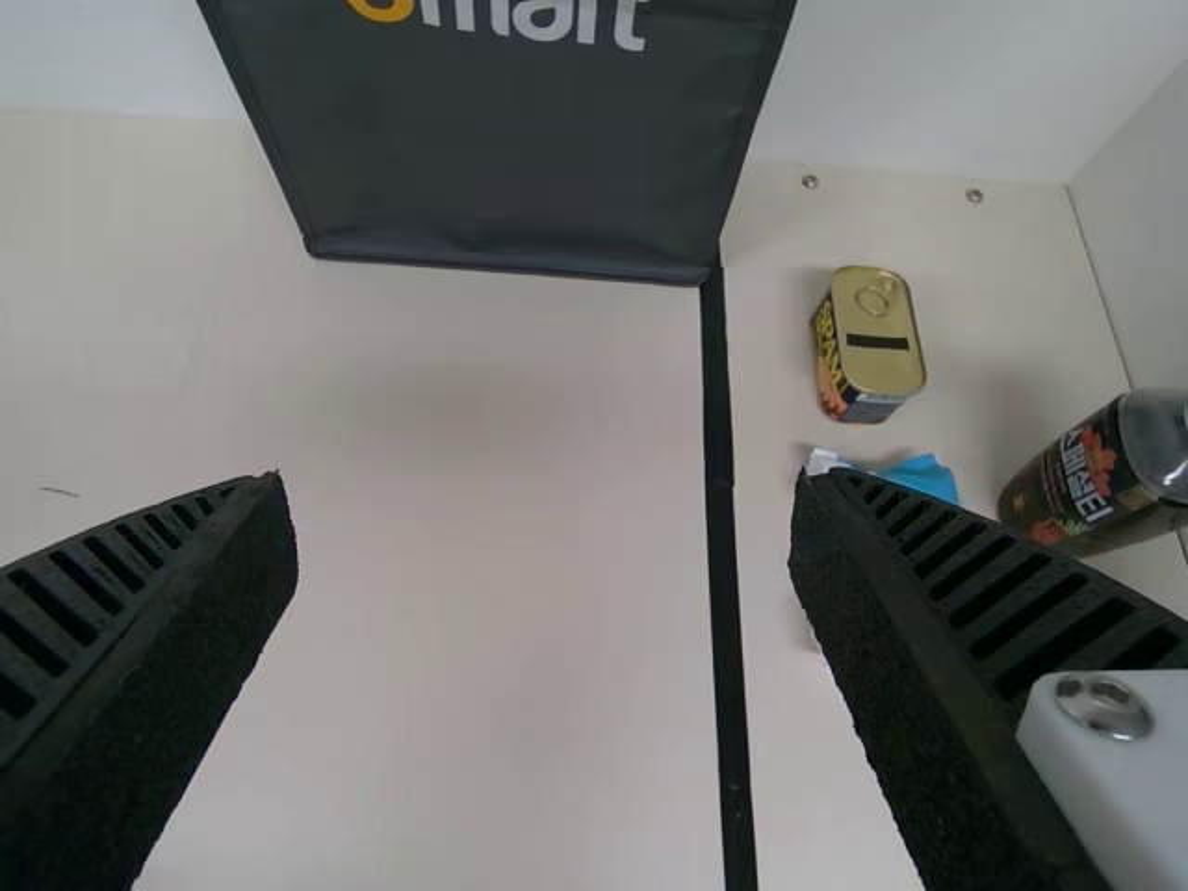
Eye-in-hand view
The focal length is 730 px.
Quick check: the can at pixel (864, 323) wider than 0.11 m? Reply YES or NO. NO
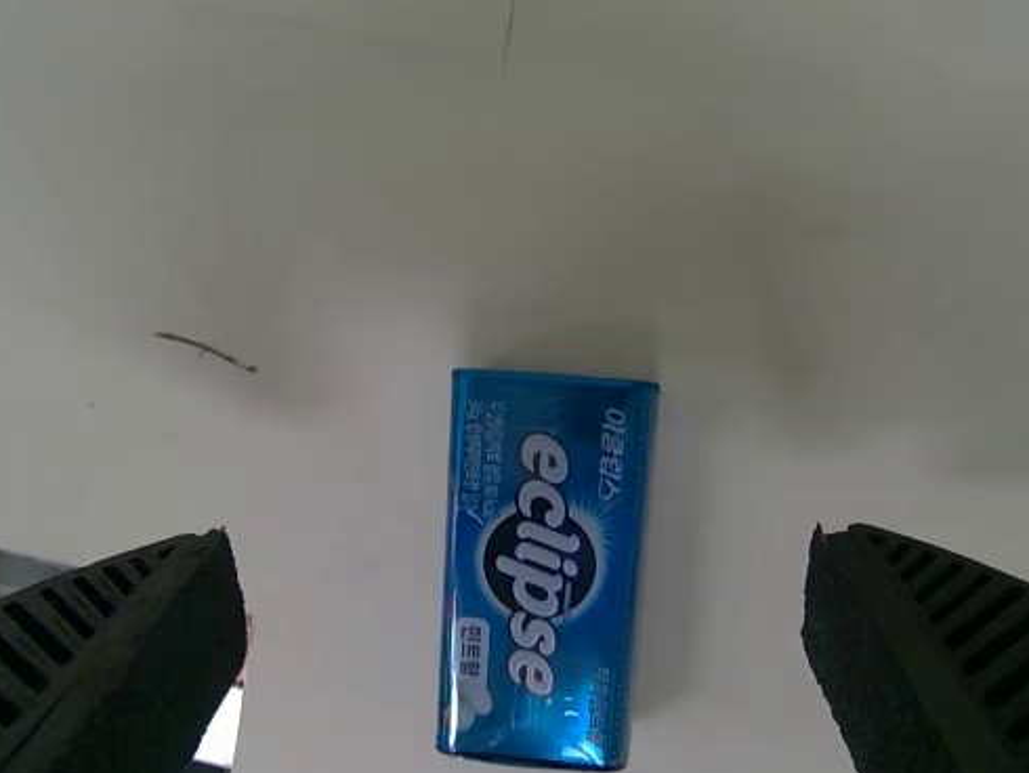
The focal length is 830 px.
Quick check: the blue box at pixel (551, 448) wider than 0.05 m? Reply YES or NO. NO
